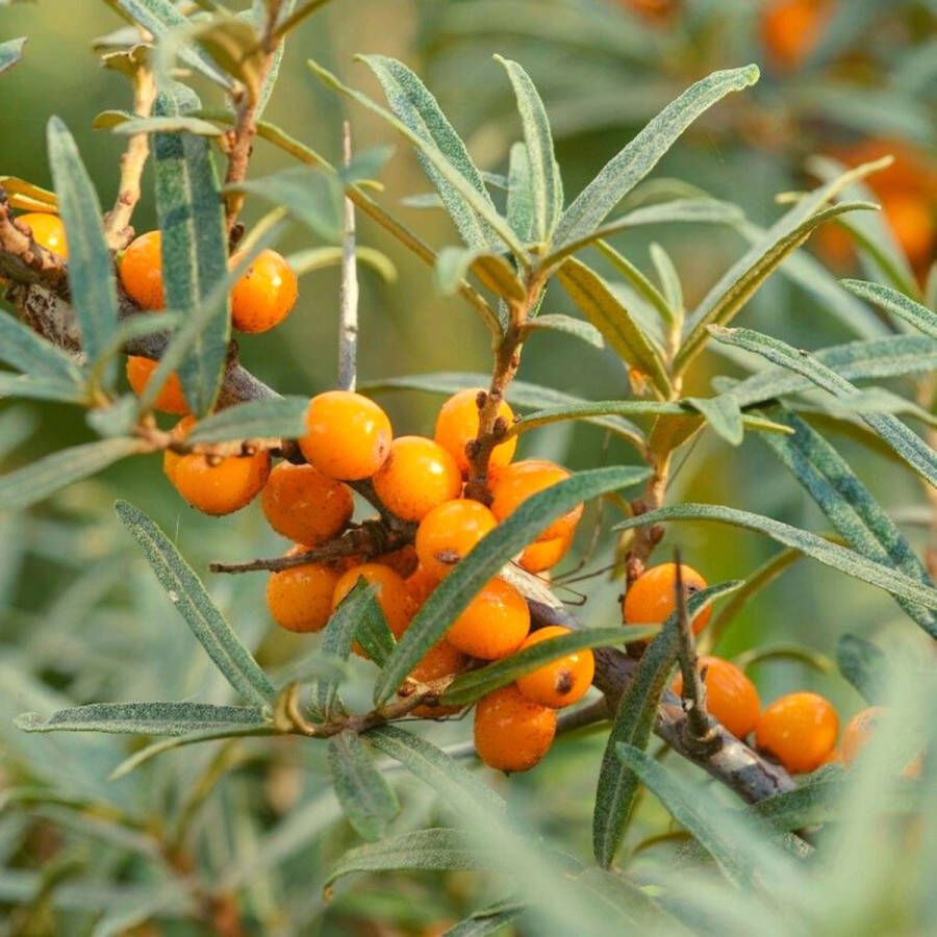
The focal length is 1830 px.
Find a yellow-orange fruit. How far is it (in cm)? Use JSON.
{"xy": [306, 504], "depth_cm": 16.3}
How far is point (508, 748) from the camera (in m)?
0.162
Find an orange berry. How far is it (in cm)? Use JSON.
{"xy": [216, 477], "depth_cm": 15.8}
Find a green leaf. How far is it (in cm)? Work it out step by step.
Position in the image: (191, 243)
Edge pixels: (175, 83), (209, 408)
Apparent size = sqrt((209 - 175)**2 + (408 - 83)**2) = 327 px
Actual size ~ 2.6 cm
Distance from the camera = focal length * actual size / apparent size = 1830 * 2.6 / 327 = 14.6 cm
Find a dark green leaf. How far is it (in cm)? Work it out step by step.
Position in the image: (492, 564)
Edge pixels: (374, 689), (626, 466)
Apparent size = sqrt((626 - 374)**2 + (689 - 466)**2) = 337 px
Actual size ~ 2.7 cm
Distance from the camera = focal length * actual size / apparent size = 1830 * 2.7 / 337 = 14.7 cm
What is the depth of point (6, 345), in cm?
14.0
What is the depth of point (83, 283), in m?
0.143
